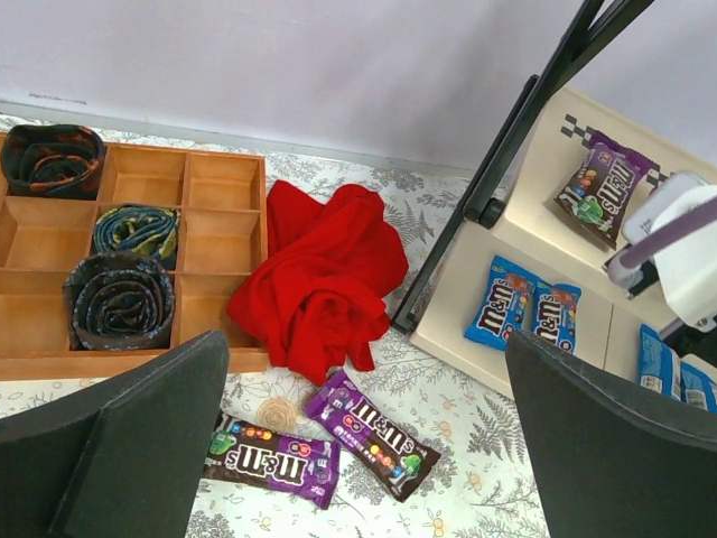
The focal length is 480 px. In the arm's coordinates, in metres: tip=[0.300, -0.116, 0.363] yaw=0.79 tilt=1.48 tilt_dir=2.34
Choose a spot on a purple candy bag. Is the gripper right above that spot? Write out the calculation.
Purple candy bag: at (277, 462)
Where the gripper would land: (263, 511)
Error right in the image ~ 0.006 m
Error up in the image ~ 0.037 m
Image right, in the arm's axes = (cos(yaw), sin(yaw)) = (cos(0.79), sin(0.79)) = (0.704, 0.710)
Image up, in the arm's axes = (-sin(yaw), cos(yaw)) = (-0.710, 0.704)
Move = error right * image right + error up * image up = 0.006 * (0.704, 0.710) + 0.037 * (-0.710, 0.704) = (-0.022, 0.030) m
New position = tip + move = (0.300, -0.116) + (-0.022, 0.030) = (0.278, -0.086) m
Length of the move = sqrt((-0.022)**2 + 0.030**2) = 0.037 m
Lined up (within 0.02 m)? 0.037 >= 0.02, so no
